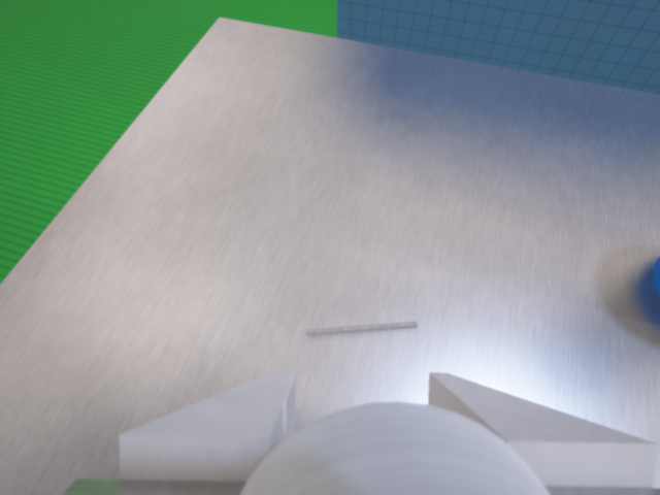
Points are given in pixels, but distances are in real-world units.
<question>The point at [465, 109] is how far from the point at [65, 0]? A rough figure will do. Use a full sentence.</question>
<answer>As the crow flies, the point at [65, 0] to the point at [465, 109] is 262cm.</answer>
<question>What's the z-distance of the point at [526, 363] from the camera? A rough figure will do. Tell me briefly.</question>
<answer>From the lens, the point at [526, 363] is about 18cm away.</answer>
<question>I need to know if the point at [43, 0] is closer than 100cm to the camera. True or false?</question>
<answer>false</answer>
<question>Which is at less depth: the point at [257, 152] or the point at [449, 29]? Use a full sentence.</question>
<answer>Comparing the point at [257, 152] with the point at [449, 29], the nearer to the camera is the point at [257, 152].</answer>
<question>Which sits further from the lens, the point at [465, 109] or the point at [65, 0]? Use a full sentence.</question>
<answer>Looking at the point at [65, 0] and the point at [465, 109], the one further back is the point at [65, 0].</answer>
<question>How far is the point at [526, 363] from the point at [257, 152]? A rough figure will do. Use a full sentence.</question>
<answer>Measured in 3D, the distance from the point at [526, 363] to the point at [257, 152] is 19cm.</answer>
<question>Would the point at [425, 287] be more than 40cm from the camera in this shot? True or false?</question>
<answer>false</answer>
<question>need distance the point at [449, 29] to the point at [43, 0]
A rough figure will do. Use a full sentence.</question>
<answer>As the crow flies, the point at [449, 29] to the point at [43, 0] is 241cm.</answer>
